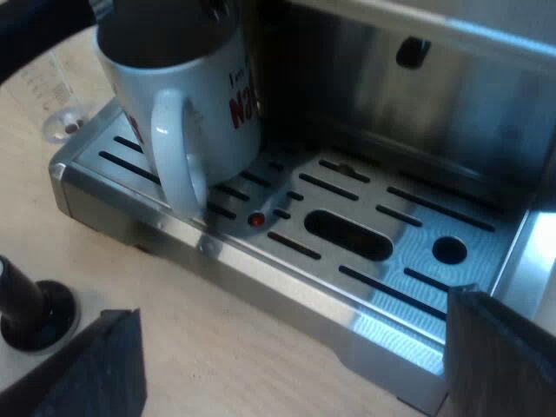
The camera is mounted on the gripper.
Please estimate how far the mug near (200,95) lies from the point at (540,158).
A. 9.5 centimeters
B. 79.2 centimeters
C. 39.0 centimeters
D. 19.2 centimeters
D.

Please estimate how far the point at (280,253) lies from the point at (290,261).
0.8 centimeters

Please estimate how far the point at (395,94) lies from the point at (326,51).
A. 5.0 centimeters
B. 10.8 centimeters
A.

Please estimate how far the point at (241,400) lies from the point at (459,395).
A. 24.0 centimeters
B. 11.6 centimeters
A.

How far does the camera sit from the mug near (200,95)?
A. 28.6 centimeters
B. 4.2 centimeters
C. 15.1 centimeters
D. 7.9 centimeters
A.

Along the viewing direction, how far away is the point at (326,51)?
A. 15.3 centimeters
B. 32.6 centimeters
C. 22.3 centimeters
B.

